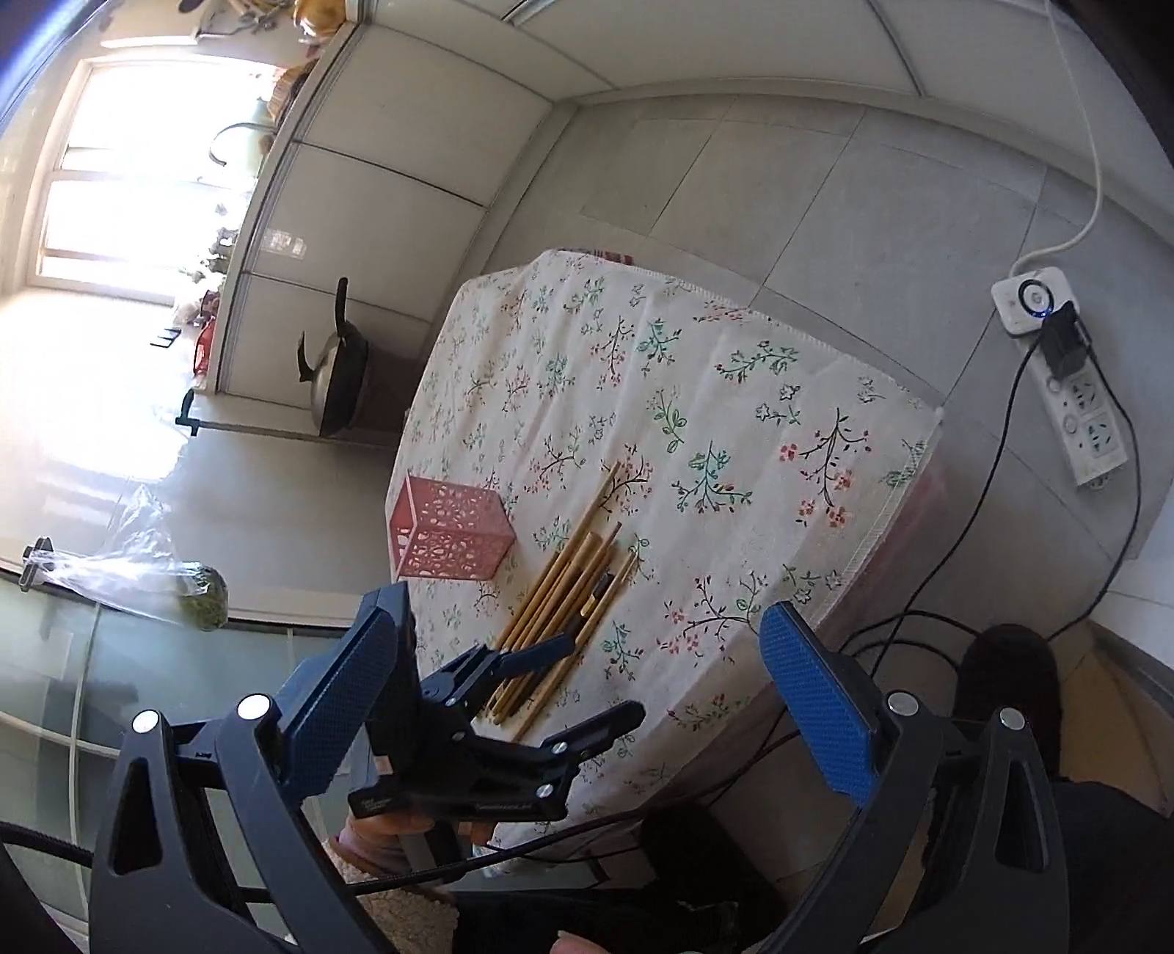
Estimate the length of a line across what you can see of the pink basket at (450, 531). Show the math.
Real size: about 9.1 cm
Opposite edges: (442, 577), (460, 485)
Size in the image = sqrt((460 - 442)^2 + (577 - 485)^2) = 94 px
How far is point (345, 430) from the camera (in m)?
1.103
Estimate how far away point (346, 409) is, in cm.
106.0
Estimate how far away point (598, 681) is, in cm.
30.8
